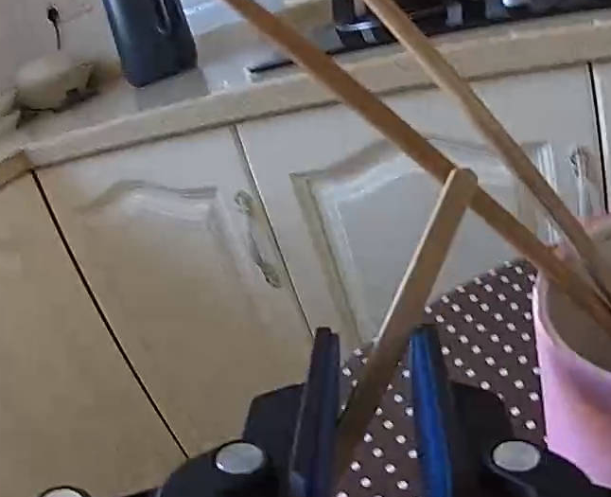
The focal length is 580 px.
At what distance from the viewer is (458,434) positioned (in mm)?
85

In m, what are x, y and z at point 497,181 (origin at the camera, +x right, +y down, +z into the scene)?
(0.203, -0.070, 0.591)

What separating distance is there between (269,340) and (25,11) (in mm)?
1212

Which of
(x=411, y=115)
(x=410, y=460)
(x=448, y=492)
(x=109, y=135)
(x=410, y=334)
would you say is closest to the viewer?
(x=448, y=492)

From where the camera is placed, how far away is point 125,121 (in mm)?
735

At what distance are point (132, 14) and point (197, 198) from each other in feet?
1.38

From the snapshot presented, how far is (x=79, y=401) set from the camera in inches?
36.16

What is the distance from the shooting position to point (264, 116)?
65.7 cm

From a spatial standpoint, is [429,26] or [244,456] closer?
[244,456]

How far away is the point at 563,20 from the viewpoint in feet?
1.66

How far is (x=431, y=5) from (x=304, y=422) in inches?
29.44

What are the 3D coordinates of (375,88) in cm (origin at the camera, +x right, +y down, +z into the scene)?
(7.1, -16.4, 58.0)

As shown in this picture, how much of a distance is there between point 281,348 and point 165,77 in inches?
20.46

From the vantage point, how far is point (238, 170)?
2.337ft

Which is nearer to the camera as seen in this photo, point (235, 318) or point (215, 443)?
point (235, 318)

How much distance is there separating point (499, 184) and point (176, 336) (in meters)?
0.59

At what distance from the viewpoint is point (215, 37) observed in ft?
3.97

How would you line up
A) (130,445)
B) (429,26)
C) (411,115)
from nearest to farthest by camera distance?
(411,115) < (429,26) < (130,445)

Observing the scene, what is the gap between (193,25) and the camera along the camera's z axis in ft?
4.21

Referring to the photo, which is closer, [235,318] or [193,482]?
[193,482]

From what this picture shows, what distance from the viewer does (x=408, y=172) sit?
2.056ft

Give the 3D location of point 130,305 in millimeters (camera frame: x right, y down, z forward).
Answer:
(-297, 98, 953)

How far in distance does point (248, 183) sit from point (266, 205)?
3.6cm
